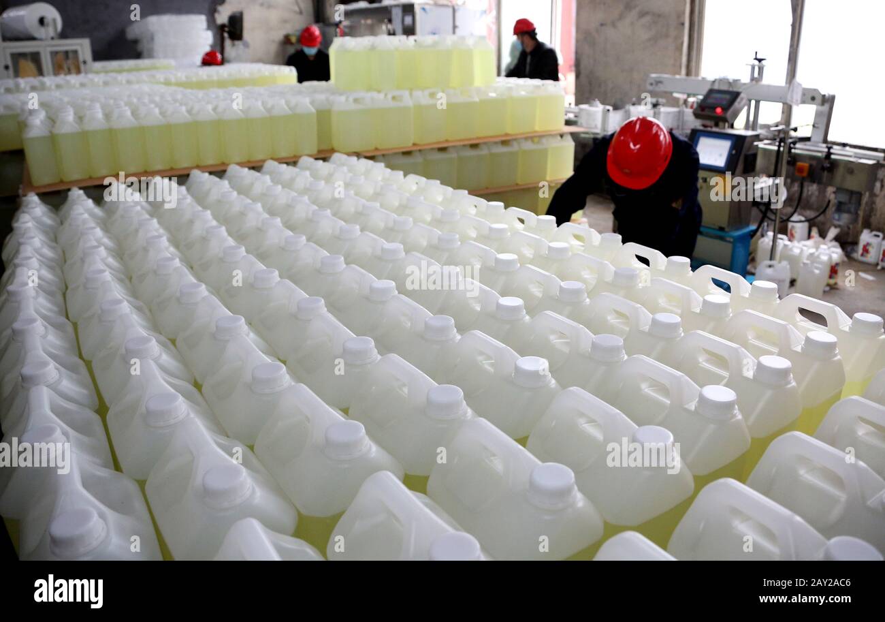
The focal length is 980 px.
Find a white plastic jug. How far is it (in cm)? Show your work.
Location: (512, 498)
Endpoints: (447, 457), (592, 544)
Apparent size = √((592 − 447)² + (544 − 457)²) = 169 px
True size ≈ 17.4 cm
Depth = focal length × true size ÷ apparent size = 980 × 17.4 ÷ 169 = 100.9 cm
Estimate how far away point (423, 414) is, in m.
1.144
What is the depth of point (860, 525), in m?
0.994
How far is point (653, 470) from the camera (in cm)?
103.6
